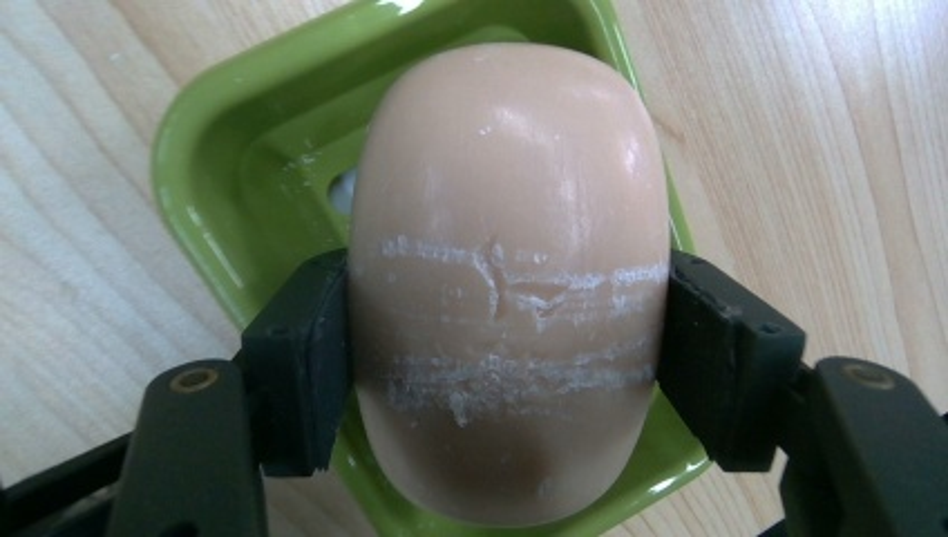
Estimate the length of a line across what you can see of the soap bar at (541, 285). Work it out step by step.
True size ≈ 5.3 cm
Opposite edges: (349, 285), (665, 285)
Size in the image = 665 − 349 = 316 px
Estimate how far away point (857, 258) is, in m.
0.164
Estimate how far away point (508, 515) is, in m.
0.083
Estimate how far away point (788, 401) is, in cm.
7.0
